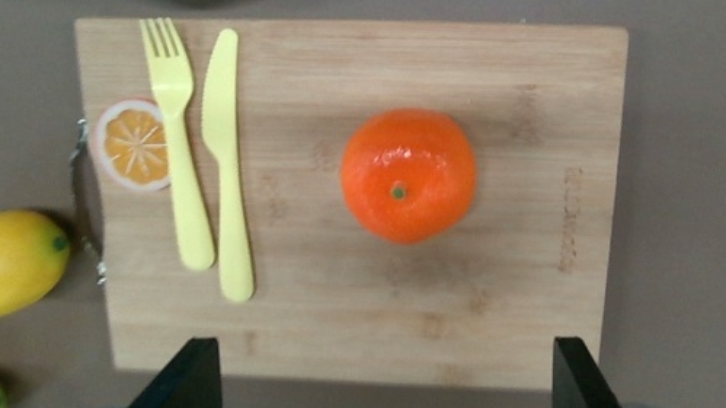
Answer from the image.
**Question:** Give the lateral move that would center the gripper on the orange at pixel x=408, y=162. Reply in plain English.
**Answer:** Approximately 0.1 inches right.

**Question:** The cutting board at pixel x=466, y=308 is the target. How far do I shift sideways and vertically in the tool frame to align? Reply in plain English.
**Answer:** Shift 1.5 inches right and 2.6 inches down.

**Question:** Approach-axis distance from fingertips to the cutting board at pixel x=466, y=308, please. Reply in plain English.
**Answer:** Looks like 7.7 inches.

